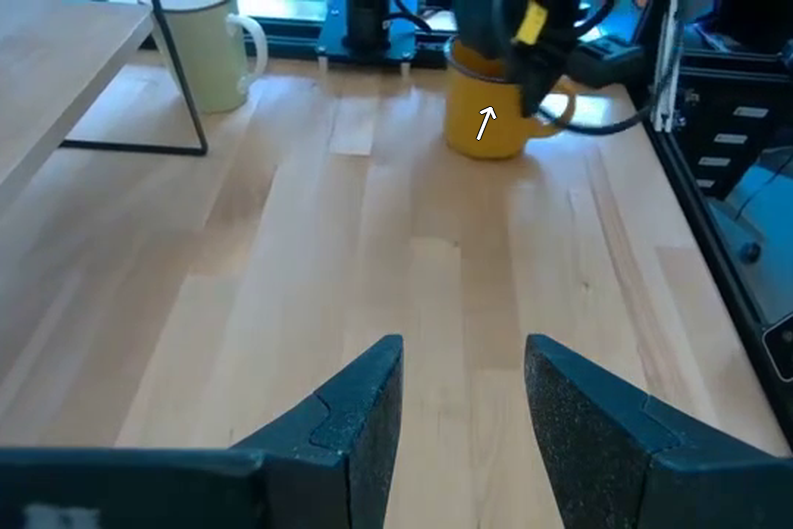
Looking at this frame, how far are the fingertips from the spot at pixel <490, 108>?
~16.4 in
